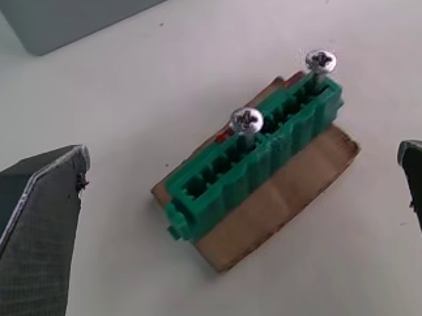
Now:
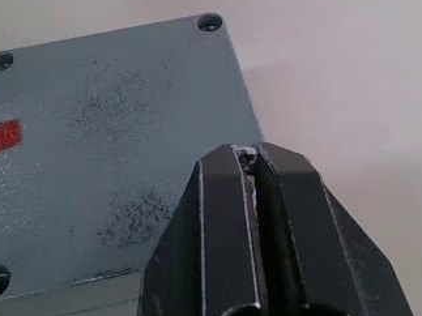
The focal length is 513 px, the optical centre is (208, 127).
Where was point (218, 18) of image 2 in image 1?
out of view
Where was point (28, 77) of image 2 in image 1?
out of view
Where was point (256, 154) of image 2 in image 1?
on the gripper
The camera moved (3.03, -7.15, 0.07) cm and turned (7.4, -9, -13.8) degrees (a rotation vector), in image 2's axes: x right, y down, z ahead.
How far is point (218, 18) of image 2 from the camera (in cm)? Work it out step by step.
Same point in image 1: out of view, so can't triangulate
Estimated depth ≈ 15.7 cm
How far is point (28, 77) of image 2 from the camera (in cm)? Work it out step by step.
Same point in image 1: out of view, so can't triangulate
Estimated depth ≈ 14.7 cm
